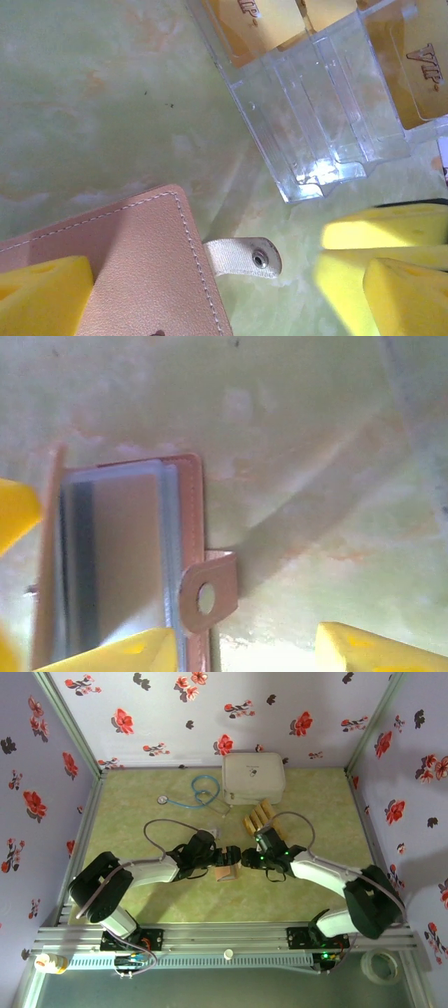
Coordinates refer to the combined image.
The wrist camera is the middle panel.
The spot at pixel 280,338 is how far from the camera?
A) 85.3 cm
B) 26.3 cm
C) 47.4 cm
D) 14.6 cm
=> D
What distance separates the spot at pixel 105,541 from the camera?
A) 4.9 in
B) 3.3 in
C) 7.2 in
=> C
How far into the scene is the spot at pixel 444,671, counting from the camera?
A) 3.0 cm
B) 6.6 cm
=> B
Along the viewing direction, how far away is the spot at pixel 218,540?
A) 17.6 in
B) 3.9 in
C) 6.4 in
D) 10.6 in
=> C
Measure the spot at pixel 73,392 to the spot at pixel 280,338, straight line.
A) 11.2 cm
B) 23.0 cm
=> A
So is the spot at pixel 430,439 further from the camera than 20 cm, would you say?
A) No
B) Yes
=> A
